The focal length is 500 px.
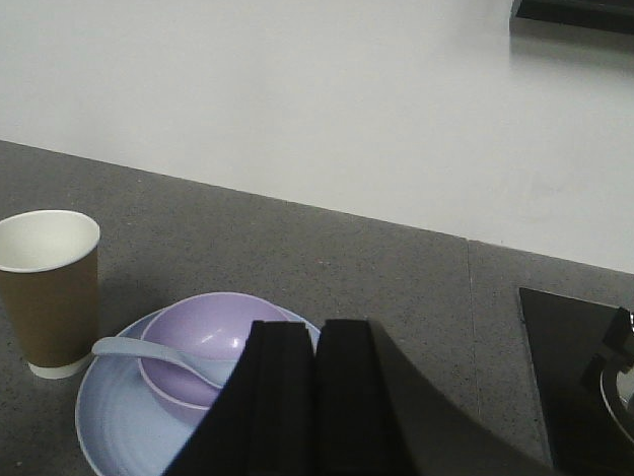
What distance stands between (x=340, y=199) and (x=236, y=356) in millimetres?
346

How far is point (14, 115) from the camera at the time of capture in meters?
0.819

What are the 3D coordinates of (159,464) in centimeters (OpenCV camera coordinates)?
(-11.9, 17.1, 38.6)

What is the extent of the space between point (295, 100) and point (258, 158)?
0.359ft

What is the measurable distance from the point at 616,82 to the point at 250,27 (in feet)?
1.506

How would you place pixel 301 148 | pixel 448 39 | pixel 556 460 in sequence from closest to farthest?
pixel 556 460, pixel 448 39, pixel 301 148

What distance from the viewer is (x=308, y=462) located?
0.238 feet

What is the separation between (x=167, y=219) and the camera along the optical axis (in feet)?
2.283

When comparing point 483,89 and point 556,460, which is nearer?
point 556,460

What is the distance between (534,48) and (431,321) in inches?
13.68

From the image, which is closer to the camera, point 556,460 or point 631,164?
point 556,460

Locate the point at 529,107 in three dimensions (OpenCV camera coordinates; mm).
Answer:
(266, -165, 632)

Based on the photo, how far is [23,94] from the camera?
0.796 m

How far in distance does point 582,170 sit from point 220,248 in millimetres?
478

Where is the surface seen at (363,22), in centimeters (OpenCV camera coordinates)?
(5.9, -27.2, 63.1)

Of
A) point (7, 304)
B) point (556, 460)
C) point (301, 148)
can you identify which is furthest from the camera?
point (301, 148)

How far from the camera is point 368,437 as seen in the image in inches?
3.11

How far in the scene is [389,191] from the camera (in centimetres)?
73.2

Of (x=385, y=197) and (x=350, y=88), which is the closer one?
(x=350, y=88)

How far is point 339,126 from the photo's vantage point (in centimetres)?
70.1

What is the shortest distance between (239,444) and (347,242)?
2.040ft

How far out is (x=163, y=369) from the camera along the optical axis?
0.425m

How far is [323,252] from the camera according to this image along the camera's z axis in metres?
0.667
